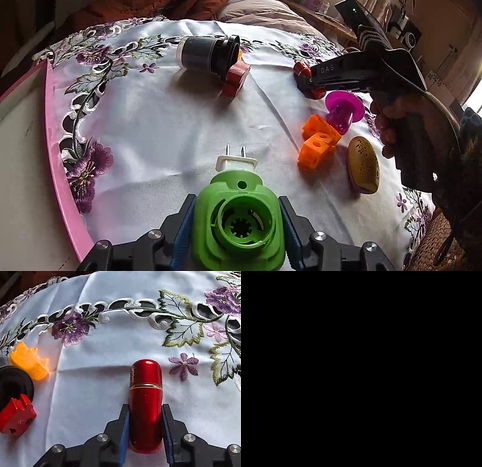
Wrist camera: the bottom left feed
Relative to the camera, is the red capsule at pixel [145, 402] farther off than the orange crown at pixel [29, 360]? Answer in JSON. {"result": false}
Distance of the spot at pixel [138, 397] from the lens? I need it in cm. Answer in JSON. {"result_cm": 10.5}
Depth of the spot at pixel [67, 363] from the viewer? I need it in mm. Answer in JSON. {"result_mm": 157}
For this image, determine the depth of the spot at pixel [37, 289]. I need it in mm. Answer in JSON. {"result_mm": 282}
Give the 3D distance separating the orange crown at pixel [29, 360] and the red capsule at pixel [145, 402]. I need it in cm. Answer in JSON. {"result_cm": 12.9}
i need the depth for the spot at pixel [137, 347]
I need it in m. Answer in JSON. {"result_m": 0.147}
